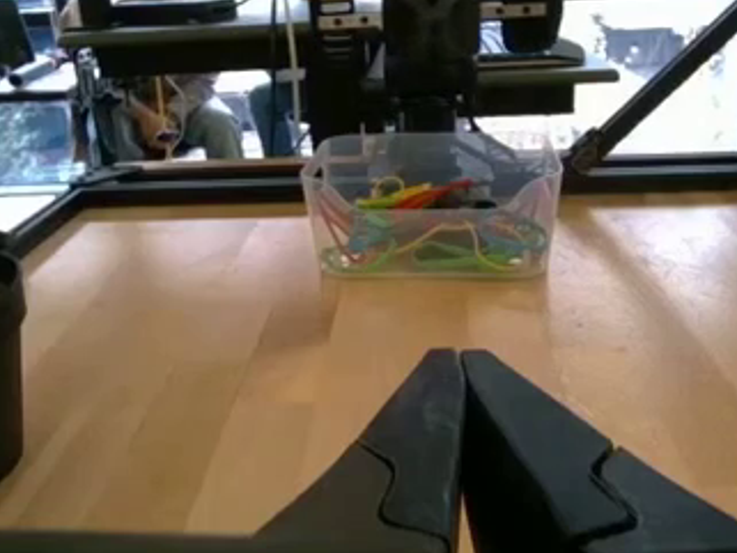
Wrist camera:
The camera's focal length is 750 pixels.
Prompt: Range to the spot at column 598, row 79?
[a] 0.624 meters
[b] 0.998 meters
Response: b

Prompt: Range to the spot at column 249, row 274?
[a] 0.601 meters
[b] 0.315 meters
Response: a

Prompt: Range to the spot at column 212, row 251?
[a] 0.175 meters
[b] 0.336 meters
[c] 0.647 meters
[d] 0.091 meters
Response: c

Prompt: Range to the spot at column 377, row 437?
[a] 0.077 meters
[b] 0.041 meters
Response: a

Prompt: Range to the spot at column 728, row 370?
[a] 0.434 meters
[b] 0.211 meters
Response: a

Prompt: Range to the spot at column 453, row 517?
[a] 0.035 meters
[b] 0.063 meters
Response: b

